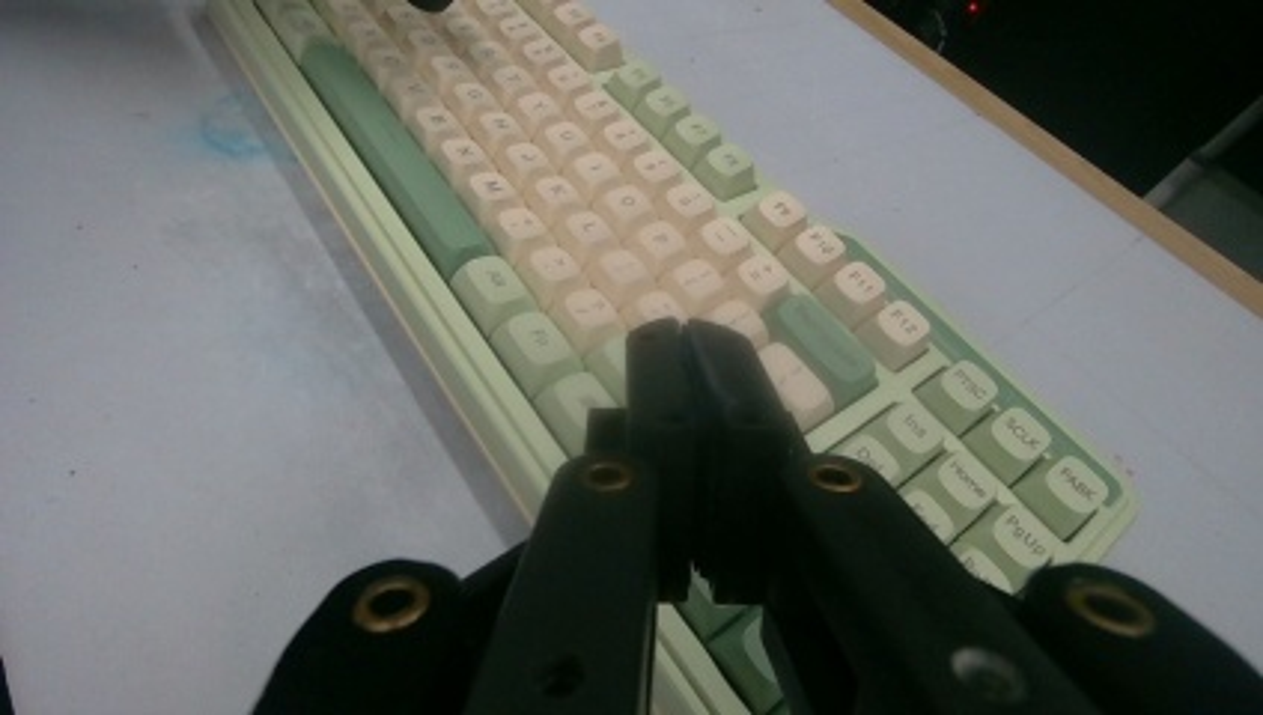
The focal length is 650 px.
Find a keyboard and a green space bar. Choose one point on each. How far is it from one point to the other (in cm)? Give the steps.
Keyboard: at (558, 213), depth ≈ 20.9 cm
Green space bar: at (433, 210), depth ≈ 19.7 cm
Difference across the image ≈ 3.7 cm
Depth difference = 20.9 - 19.7 = 1.2 cm
Distance = sqrt(difference across the image^2 + depth difference^2) = sqrt(3.7^2 + 1.2^2) = 3.9 cm
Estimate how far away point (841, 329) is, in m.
0.198
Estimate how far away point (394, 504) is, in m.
0.167
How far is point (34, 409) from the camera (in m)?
0.160
